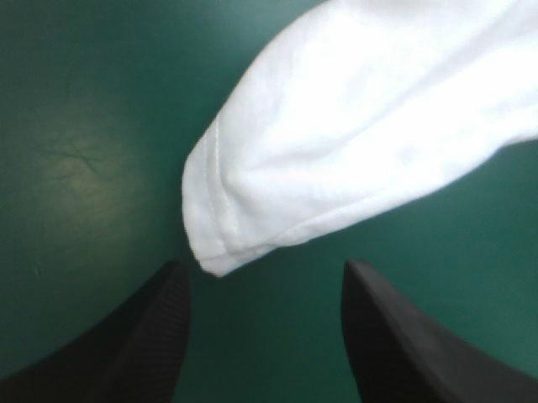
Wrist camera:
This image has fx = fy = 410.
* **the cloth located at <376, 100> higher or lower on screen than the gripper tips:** higher
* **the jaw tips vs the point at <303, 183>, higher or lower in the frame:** lower
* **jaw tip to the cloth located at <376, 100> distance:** 7cm
